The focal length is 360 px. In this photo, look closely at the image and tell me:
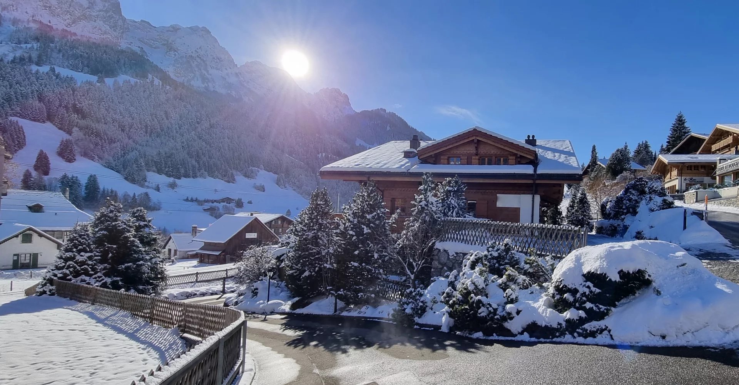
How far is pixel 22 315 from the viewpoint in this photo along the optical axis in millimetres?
12758

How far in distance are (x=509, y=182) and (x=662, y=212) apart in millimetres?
7872

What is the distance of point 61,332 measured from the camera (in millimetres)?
10211

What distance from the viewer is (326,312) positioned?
47.3 feet

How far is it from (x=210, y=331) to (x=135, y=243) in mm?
11323

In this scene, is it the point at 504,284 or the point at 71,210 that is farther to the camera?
the point at 71,210

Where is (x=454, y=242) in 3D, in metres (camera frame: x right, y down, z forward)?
(3.23, 1.92, 13.50)

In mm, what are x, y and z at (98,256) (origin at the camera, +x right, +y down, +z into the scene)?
(-12619, 2960, 16547)

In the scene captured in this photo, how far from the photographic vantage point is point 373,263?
560 inches

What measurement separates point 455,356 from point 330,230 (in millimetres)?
9521

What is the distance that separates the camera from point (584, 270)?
8.13m

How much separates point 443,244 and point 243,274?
1438 centimetres

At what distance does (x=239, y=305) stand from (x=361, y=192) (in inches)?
343

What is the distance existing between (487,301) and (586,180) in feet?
153

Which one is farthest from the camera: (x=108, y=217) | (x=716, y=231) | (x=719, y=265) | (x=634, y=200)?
(x=634, y=200)

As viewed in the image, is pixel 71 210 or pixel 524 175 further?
pixel 71 210

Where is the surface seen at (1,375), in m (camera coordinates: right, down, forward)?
(-7.06, 3.51, 6.81)

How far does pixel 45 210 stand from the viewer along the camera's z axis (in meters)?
50.6

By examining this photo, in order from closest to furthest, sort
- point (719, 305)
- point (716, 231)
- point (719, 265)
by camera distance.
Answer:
point (719, 305) → point (719, 265) → point (716, 231)

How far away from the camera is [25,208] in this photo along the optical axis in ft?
162

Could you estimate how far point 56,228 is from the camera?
47.7 metres

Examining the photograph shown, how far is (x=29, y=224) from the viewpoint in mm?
46781

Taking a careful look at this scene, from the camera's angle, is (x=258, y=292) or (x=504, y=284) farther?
(x=258, y=292)
